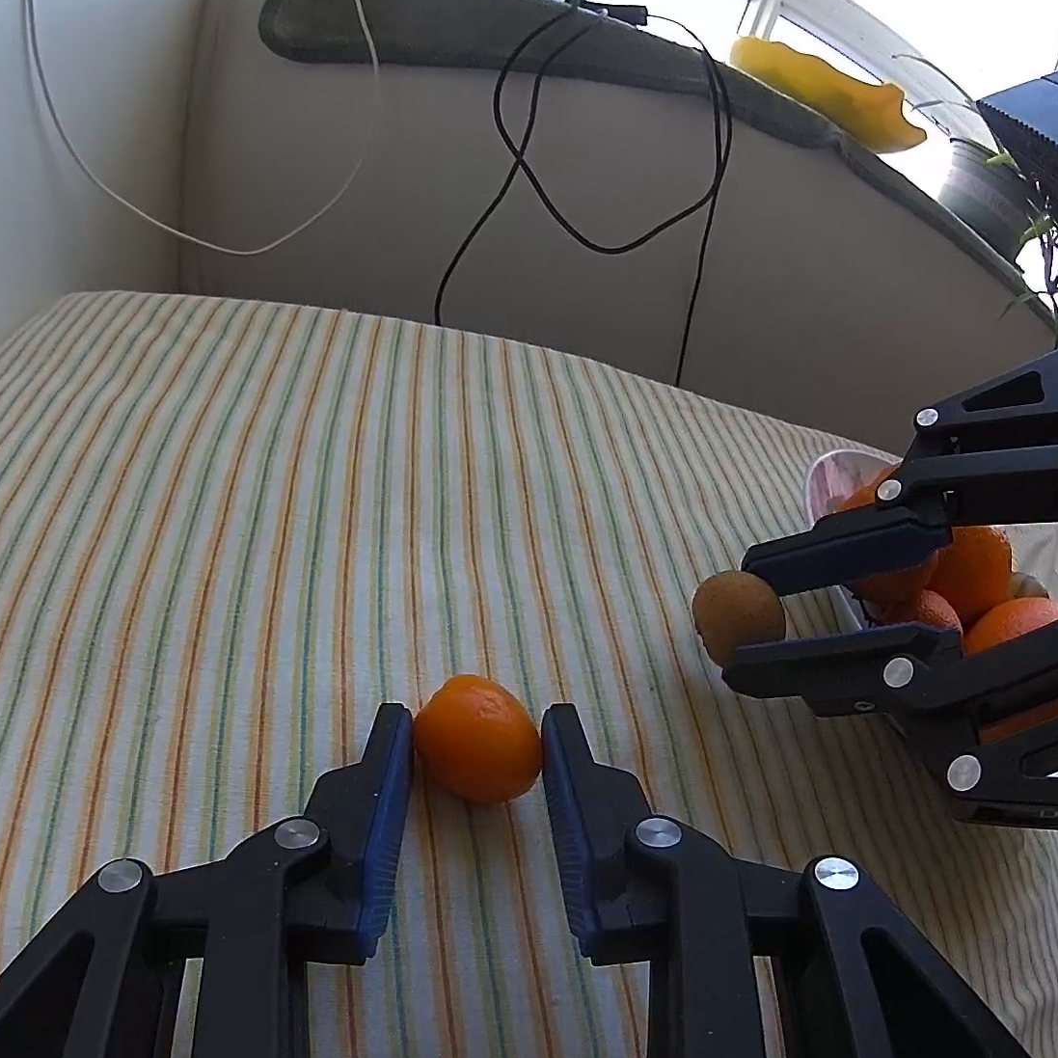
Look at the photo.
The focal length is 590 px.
If this photo were turned upside down, would the small tangerine located at (479,748) show up to the right or left of the kiwi?
right
If you widened the canvas to add room next to the small tangerine located at (479,748) on the side away from the kiwi, which edge would you extend, right or left?
left
Pulling the striped cloth located at (153,554) to centre it in the picture: is the trailing edge its left or right side?
left
Splitting the image down the middle and listing items per half, on which half's list, left or right, does the striped cloth located at (153,554) not appear?
right
